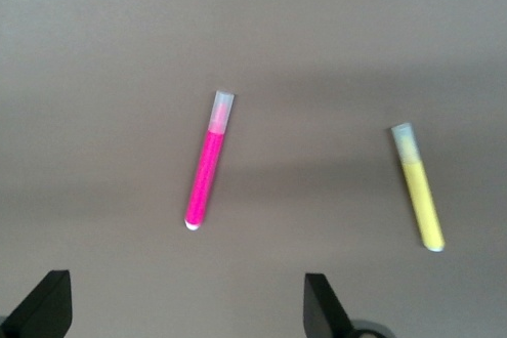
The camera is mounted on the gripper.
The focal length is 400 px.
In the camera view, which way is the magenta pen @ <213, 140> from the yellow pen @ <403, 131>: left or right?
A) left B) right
A
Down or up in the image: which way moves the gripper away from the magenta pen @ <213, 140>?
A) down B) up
A
